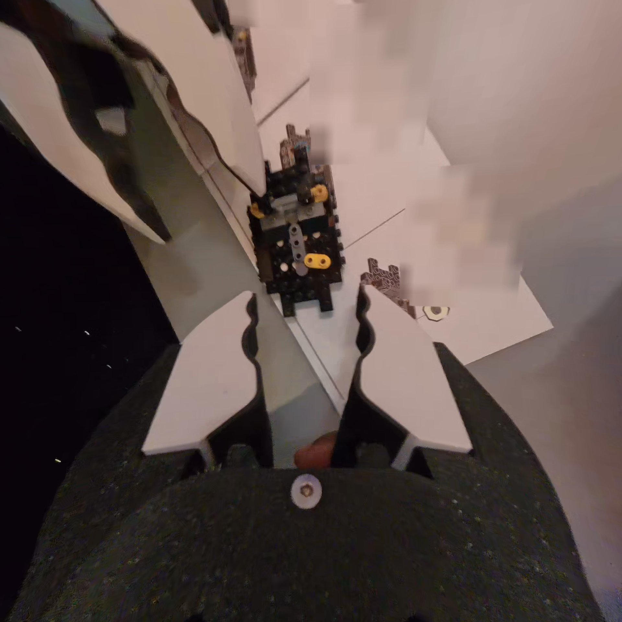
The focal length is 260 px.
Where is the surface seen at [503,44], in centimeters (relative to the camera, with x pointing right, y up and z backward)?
(9.7, 13.4, -13.2)

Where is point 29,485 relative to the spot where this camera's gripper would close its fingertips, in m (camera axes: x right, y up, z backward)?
(-0.194, -0.131, -0.037)

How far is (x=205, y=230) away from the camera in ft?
0.613

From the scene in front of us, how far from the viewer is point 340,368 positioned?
0.559ft

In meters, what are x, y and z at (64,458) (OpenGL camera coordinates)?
(-0.190, -0.114, -0.201)

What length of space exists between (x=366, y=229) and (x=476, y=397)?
11.2cm

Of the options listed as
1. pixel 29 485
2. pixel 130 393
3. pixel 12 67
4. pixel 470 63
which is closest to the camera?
pixel 130 393

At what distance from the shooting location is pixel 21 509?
0.177 m

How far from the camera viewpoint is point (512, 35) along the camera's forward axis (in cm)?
13.0

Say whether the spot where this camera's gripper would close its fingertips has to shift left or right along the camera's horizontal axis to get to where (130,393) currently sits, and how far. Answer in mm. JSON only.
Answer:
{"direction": "left", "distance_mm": 50}

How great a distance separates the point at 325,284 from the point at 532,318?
11.4 cm

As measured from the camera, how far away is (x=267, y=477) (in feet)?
0.169

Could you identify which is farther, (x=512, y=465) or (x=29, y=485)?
(x=29, y=485)

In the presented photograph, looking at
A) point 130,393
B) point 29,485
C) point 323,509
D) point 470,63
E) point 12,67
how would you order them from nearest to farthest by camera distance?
point 323,509
point 130,393
point 12,67
point 470,63
point 29,485

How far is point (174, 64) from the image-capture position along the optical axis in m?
0.094

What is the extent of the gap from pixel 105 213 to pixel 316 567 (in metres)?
0.268

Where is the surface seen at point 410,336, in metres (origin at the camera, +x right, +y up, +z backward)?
(0.036, -0.009, -0.094)

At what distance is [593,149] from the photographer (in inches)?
5.02

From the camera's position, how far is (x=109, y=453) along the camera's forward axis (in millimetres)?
60

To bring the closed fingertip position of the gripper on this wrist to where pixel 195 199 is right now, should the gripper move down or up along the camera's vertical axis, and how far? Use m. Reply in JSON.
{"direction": "up", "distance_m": 0.069}

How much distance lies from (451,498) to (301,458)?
15.3cm

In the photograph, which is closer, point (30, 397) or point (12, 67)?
point (12, 67)

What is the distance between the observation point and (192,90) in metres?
0.098

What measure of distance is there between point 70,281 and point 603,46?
34.9 cm

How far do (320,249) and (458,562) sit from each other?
0.472 feet

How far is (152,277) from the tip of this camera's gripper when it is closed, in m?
0.136

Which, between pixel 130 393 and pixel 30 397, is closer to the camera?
pixel 130 393
